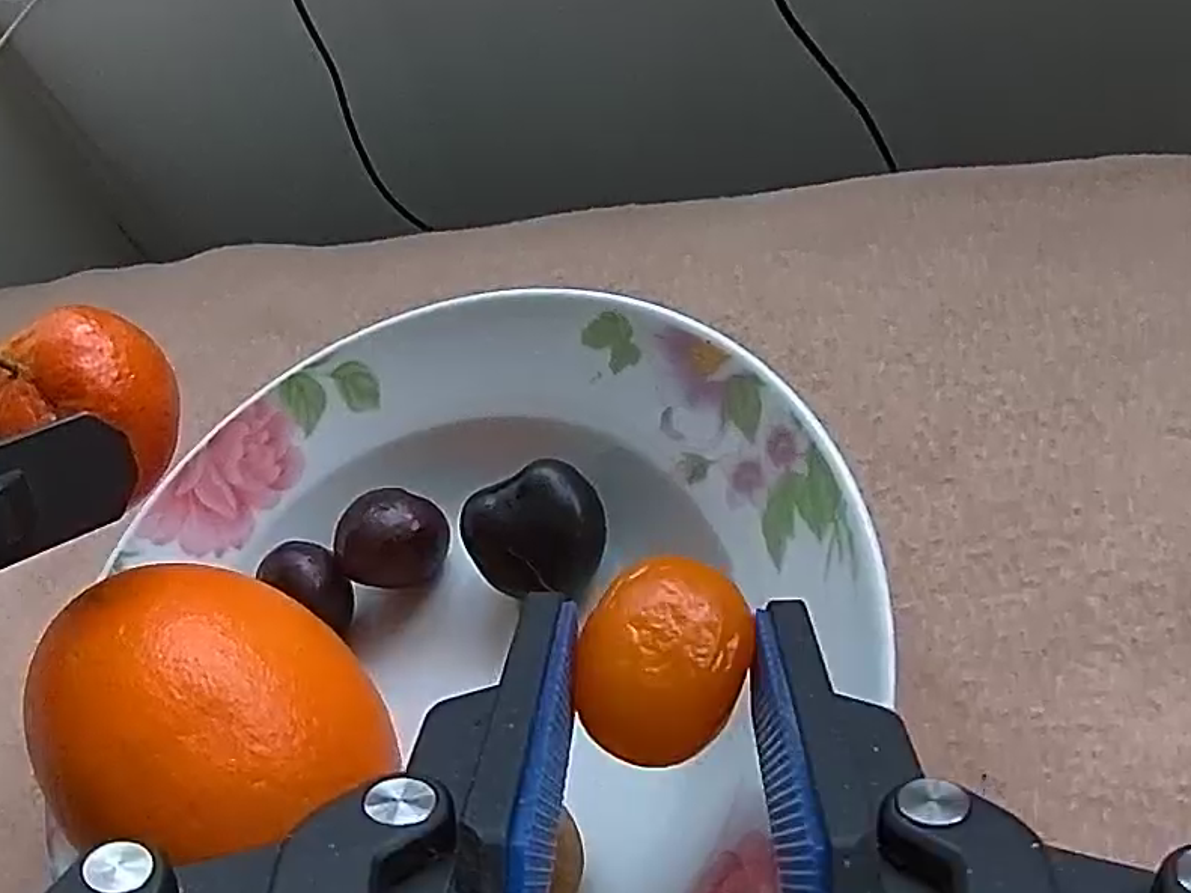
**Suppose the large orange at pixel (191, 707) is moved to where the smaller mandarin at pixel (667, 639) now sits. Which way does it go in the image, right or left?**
Right

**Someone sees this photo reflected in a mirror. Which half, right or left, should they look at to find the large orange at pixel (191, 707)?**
Right

